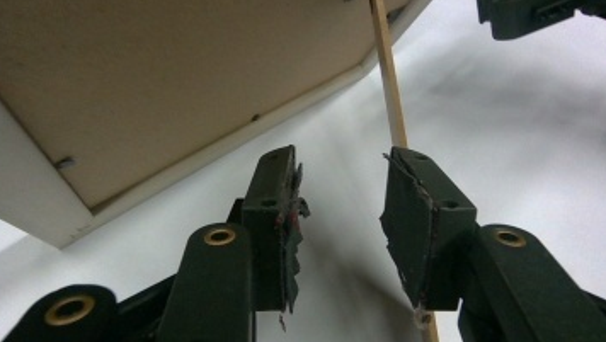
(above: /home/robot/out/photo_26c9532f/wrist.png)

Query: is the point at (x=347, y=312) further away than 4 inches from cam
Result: Yes.
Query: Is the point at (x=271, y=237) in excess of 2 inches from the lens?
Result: Yes.
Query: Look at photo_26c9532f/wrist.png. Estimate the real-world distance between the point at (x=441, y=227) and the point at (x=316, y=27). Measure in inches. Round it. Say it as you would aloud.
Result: Five inches.
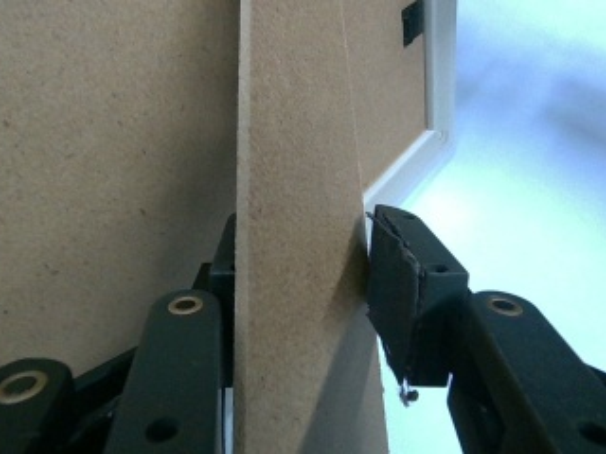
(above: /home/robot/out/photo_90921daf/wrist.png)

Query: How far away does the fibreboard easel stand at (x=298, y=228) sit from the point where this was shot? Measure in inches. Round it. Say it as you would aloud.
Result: Three inches.
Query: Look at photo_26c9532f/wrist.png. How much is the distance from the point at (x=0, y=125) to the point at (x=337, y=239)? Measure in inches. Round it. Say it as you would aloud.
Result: Six inches.
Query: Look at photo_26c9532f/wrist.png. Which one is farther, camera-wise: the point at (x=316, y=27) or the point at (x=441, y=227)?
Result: The point at (x=316, y=27).
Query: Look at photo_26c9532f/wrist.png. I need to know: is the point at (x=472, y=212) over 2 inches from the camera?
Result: Yes.
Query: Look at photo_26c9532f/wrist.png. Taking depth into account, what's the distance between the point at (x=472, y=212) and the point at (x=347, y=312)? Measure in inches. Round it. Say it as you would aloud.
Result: Five inches.
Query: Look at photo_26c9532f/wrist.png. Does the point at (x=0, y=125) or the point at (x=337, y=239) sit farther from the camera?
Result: The point at (x=337, y=239).
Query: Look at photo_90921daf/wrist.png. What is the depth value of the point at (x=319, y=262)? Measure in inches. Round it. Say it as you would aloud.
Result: Three inches.
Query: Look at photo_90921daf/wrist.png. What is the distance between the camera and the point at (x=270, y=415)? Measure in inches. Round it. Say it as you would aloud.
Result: Three inches.
